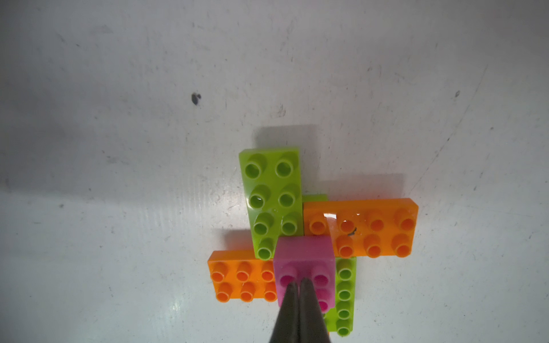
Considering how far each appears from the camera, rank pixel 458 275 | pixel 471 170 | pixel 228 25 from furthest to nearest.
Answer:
pixel 458 275
pixel 471 170
pixel 228 25

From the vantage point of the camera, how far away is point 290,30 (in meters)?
0.096

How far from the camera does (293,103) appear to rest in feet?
0.352

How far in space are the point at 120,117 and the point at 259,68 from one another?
0.283 ft

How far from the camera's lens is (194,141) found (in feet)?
0.382

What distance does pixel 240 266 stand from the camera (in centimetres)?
12.5

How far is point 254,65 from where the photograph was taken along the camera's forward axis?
0.102m

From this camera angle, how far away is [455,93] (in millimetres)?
103

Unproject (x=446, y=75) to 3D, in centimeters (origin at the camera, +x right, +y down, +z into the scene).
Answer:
(8.9, -4.8, 10.0)

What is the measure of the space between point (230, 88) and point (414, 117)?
0.103 m

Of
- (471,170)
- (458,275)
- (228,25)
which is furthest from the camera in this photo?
(458,275)

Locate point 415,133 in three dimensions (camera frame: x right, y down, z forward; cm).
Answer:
(8.0, -2.2, 11.0)

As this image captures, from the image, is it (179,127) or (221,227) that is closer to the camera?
(179,127)

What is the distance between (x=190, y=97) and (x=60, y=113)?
80 millimetres

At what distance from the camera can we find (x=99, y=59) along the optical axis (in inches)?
4.06

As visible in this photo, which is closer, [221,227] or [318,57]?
[318,57]

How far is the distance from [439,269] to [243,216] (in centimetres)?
14.8

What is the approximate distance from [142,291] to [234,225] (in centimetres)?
10.4

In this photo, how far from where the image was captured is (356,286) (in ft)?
0.491

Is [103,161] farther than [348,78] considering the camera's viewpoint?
Yes

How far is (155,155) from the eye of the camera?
12.0 cm

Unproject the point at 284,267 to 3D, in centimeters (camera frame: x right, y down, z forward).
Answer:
(0.4, 4.3, 9.6)

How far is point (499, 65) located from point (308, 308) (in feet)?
0.473
